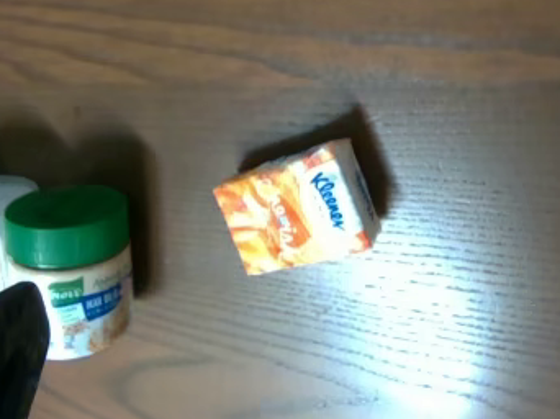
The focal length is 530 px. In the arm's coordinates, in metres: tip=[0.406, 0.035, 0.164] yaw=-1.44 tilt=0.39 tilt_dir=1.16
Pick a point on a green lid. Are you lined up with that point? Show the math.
Green lid: pixel (67, 221)
Where the gripper would land: (430, 131)
Gap right in the image ≈ -0.182 m
Gap up in the image ≈ -0.054 m
Image right, in the arm's axes = (cos(yaw), sin(yaw)) = (cos(-1.44), sin(-1.44)) = (0.130, -0.991)
Image up, in the arm's axes = (-sin(yaw), cos(yaw)) = (0.991, 0.130)
Move = gap right × image right + gap up × image up = -0.182 × (0.130, -0.991) + (-0.054) × (0.991, 0.130) = (-0.077, 0.173) m
New position = tip + move = (0.406, 0.035) + (-0.077, 0.173) = (0.329, 0.208) m
Distance to move = √((-0.077)² + 0.173²) = 0.189 m
Lined up (within 0.02 m)? 0.189 ≥ 0.02, so no
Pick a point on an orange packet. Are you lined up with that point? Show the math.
Orange packet: pixel (297, 207)
Where the gripper would land: (430, 131)
Gap right in the image ≈ -0.057 m
Gap up in the image ≈ -0.035 m
Image right, in the arm's axes = (cos(yaw), sin(yaw)) = (cos(-1.44), sin(-1.44)) = (0.130, -0.991)
Image up, in the arm's axes = (-sin(yaw), cos(yaw)) = (0.991, 0.130)
Move = gap right × image right + gap up × image up = -0.057 × (0.130, -0.991) + (-0.035) × (0.991, 0.130) = (-0.042, 0.052) m
New position = tip + move = (0.406, 0.035) + (-0.042, 0.052) = (0.364, 0.087) m
Distance to move = √((-0.042)² + 0.052²) = 0.067 m
Lined up (within 0.02 m)? 0.067 ≥ 0.02, so no
